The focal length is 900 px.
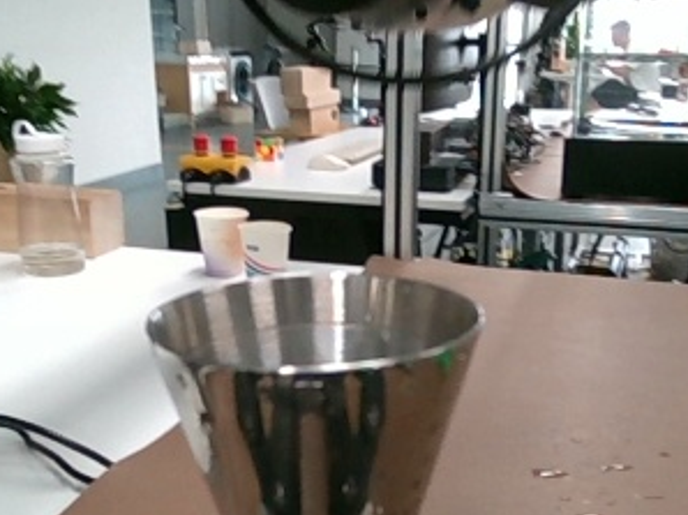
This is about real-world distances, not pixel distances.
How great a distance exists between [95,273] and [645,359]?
77.4cm

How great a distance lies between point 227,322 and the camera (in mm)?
141

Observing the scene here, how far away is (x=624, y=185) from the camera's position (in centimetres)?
182.9

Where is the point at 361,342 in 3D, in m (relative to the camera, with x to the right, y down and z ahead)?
(0.003, 0.015, 0.150)

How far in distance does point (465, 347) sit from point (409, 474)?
0.02 m

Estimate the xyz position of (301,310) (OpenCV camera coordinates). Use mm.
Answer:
(-7, 9, 152)

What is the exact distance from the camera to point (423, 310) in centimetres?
14.8

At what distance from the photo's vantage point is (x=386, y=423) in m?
0.12

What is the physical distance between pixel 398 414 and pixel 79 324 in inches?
39.50

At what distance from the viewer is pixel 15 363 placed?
0.95 meters

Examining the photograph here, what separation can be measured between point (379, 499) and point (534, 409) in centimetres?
70.0

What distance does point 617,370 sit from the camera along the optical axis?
0.89 metres

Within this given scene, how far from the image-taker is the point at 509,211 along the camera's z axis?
185.0 cm

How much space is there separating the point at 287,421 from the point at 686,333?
3.196ft

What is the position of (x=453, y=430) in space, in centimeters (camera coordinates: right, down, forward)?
(9.4, 14.9, 75.6)

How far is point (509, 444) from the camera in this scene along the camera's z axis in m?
0.73

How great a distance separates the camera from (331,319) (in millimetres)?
152
